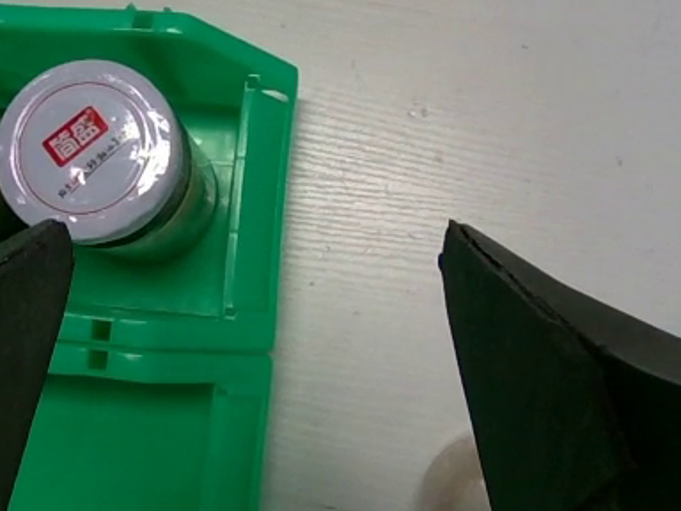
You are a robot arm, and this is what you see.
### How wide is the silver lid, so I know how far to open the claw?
6.1 cm

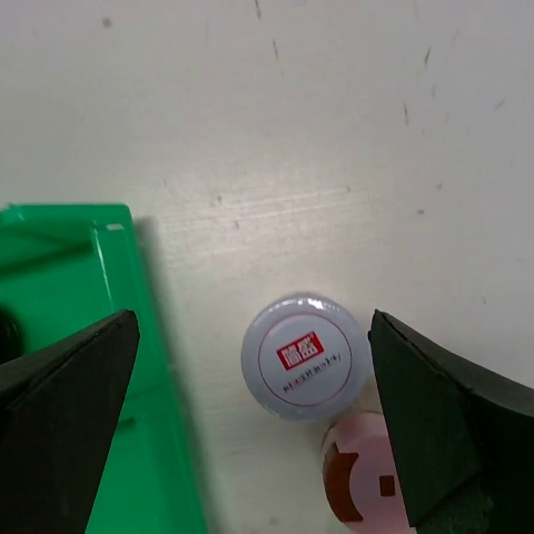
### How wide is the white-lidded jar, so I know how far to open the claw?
6.1 cm

